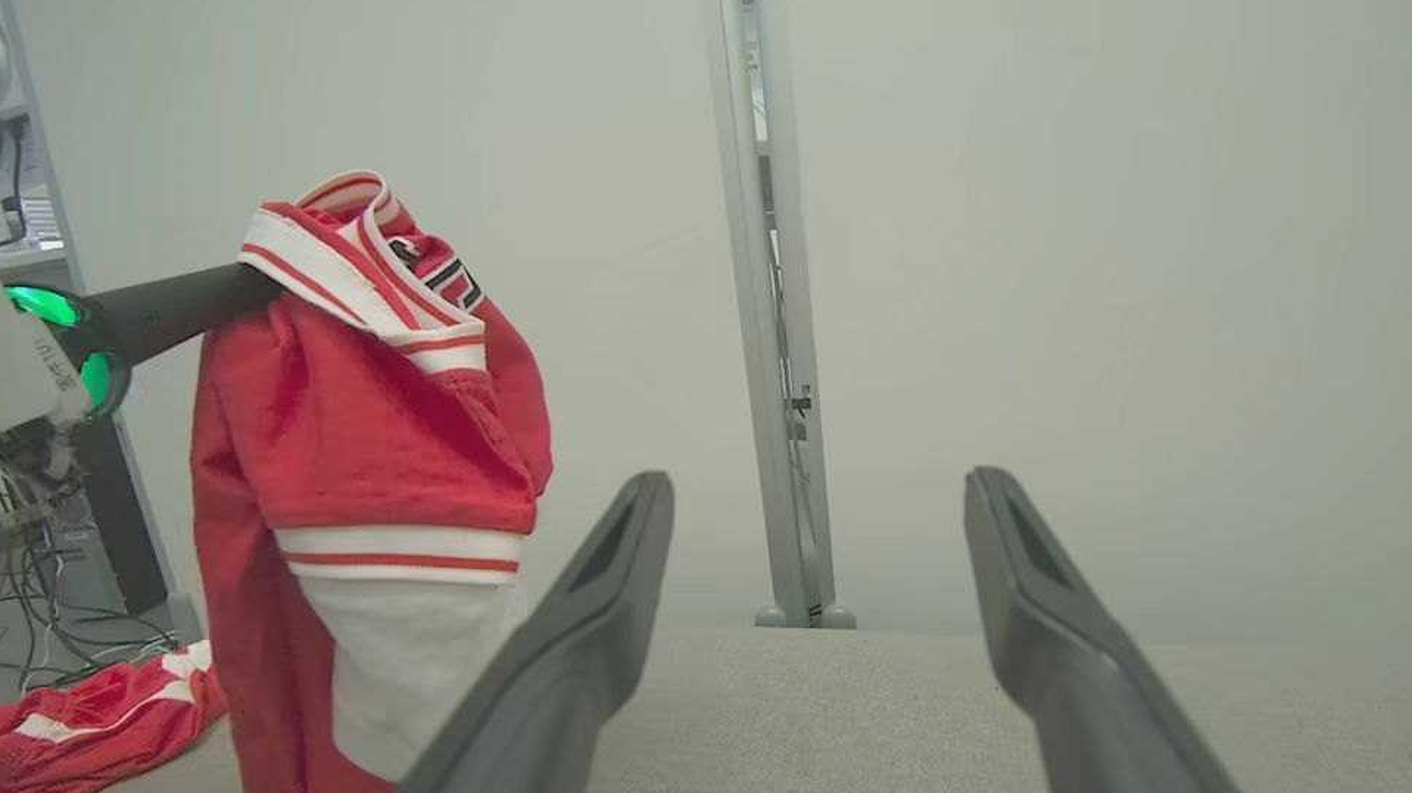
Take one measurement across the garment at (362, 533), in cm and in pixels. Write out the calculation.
Actual size ≈ 11.7 cm
Endpoints: (195, 544), (534, 523)
Size in pixels = √((534 - 195)² + (544 - 523)²) = 340 px
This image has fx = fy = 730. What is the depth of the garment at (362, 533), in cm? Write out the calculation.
Depth = focal length × actual size / size in pixels = 730 × 11.7 / 340 = 25.1 cm
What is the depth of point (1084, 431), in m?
0.718
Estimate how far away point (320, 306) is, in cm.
24.8
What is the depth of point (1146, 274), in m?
0.668
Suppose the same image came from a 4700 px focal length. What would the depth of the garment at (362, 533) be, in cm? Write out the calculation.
Depth = focal length × actual size / size in pixels = 4700 × 11.7 / 340 = 161.7 cm
